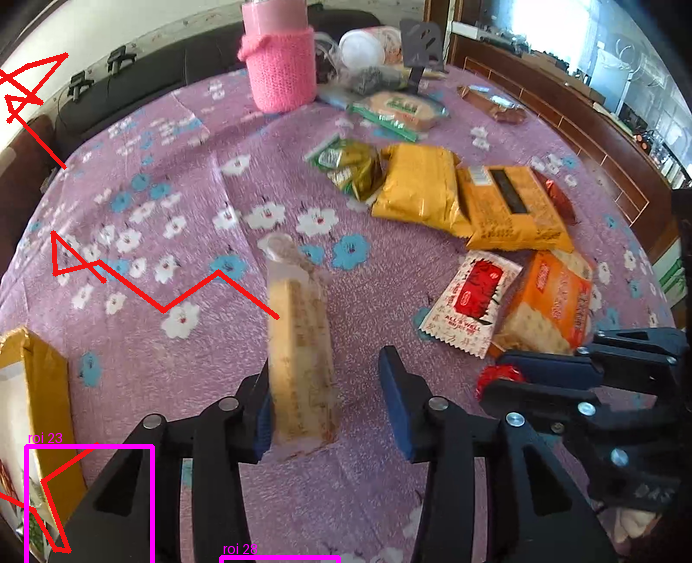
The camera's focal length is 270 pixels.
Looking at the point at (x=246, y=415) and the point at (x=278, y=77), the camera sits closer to the point at (x=246, y=415).
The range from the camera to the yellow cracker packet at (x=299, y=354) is 0.094 metres.
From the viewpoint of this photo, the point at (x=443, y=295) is 0.141 metres away.
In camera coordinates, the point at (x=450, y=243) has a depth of 0.164 metres.
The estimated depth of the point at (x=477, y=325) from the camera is 0.121 metres.
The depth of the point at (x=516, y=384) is 0.082 metres.
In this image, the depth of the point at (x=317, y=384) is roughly 0.095 metres.
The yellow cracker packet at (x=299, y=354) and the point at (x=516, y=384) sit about 0.087 metres from each other.
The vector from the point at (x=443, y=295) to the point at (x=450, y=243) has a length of 0.043 metres.
